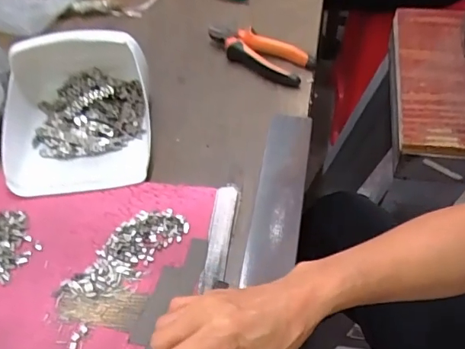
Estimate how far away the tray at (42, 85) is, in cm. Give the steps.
Opposite edges: (76, 30), (76, 193)
Actual span ≈ 17.7 cm
Apparent span = 193 − 30 = 163 px
Focal length ≈ 470 px
Distance from the camera = focal length × actual span / apparent span = 470 × 17.7 / 163 = 51.0 cm
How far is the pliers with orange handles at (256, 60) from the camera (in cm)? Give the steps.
Opposite edges: (210, 28), (308, 69)
Actual span ≈ 13.8 cm
Apparent span = √((308 − 210)² + (69 − 28)²) = 106 px
Distance from the camera = focal length × actual span / apparent span = 470 × 13.8 / 106 = 61.2 cm
